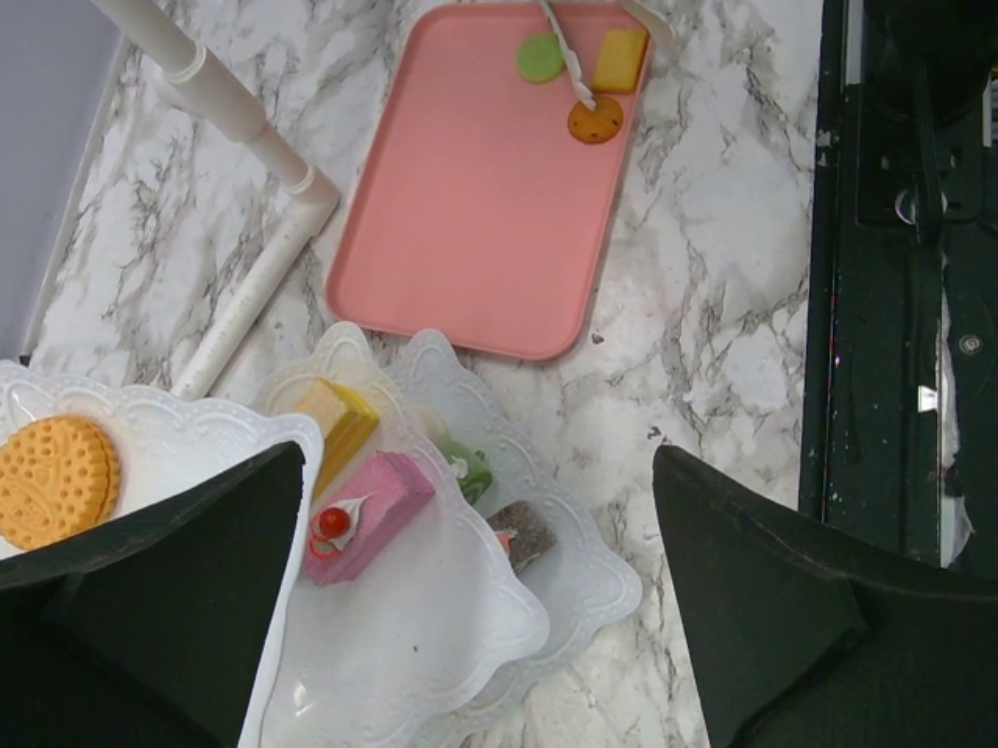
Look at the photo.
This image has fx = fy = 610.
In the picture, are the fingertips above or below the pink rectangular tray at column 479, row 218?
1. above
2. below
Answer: 2. below
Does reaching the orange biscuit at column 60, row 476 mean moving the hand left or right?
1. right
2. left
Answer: 2. left
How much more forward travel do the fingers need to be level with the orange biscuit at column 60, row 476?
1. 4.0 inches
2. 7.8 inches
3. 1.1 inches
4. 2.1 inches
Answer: 3. 1.1 inches
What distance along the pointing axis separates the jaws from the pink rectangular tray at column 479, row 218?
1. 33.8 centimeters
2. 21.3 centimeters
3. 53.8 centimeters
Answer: 1. 33.8 centimeters
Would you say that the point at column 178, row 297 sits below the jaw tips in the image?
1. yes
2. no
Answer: 2. no
